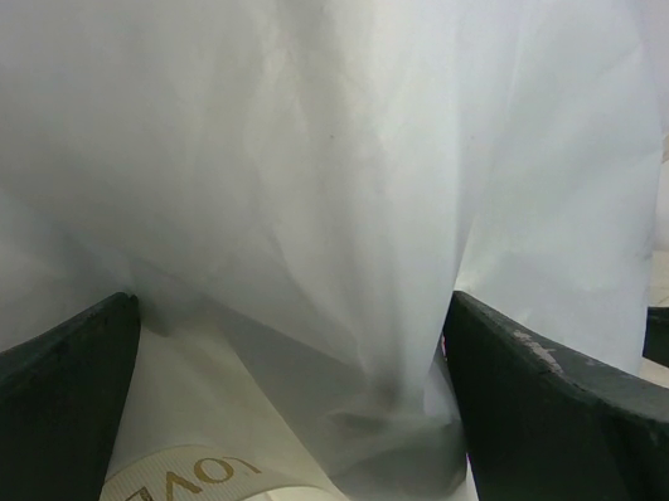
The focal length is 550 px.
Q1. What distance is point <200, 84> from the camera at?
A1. About 11.1 cm.

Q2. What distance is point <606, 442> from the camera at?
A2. About 7.4 cm.

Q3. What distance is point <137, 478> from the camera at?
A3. About 12.5 cm.

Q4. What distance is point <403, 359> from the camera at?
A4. About 11.6 cm.

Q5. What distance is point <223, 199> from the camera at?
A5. About 11.3 cm.

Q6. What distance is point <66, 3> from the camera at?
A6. About 11.2 cm.

